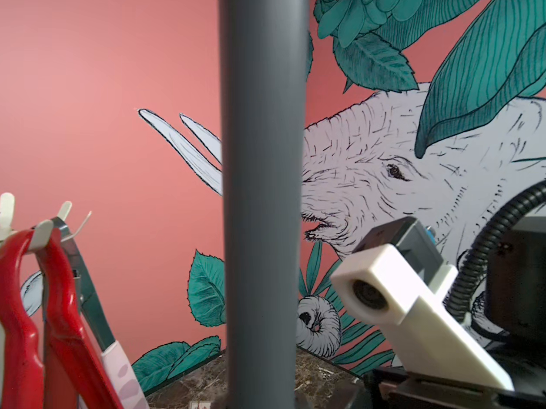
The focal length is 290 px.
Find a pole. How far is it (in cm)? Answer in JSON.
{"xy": [262, 17], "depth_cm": 5.5}
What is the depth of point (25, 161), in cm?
44.8
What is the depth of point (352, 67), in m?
0.716
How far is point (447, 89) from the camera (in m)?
0.594
